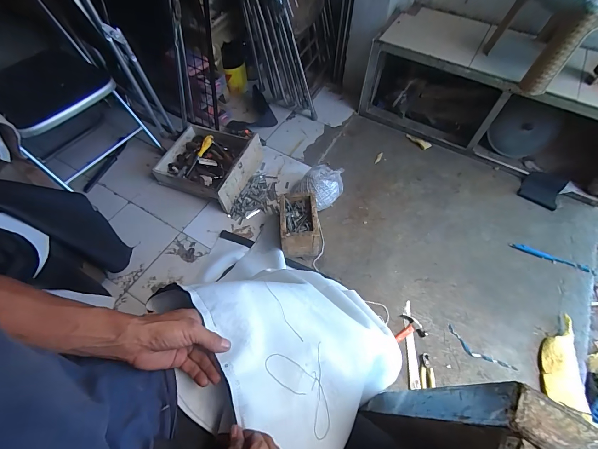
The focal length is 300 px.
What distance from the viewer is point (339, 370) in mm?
522

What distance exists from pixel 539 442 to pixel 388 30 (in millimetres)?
1514

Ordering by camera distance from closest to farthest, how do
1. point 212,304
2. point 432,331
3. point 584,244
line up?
point 212,304 → point 432,331 → point 584,244

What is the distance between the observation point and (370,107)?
62.51 inches

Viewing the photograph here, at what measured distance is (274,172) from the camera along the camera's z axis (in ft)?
4.510

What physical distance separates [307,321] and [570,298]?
1.135 m

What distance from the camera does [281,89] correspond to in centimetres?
162.1

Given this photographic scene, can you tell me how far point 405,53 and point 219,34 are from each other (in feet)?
2.687

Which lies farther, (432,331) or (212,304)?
(432,331)

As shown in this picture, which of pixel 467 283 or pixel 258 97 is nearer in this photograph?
pixel 467 283

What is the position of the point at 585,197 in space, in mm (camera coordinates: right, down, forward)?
(1247, -119, 1291)

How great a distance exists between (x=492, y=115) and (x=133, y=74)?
1495mm

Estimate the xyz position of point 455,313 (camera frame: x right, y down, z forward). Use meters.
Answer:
(0.568, 0.323, 1.076)

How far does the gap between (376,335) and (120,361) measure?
44.4 cm

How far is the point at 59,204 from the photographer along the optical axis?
79.3 cm

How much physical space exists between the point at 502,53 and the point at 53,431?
160.7 centimetres

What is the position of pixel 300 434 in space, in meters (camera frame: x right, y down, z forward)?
(0.003, 0.296, 0.418)

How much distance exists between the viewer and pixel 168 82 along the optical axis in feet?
4.661

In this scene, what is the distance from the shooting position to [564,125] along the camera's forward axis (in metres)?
1.196

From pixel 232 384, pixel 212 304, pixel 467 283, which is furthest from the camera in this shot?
pixel 467 283

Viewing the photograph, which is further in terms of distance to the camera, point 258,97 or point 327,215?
point 258,97

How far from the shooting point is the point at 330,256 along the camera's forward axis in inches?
46.35

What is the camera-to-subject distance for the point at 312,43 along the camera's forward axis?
1.541m
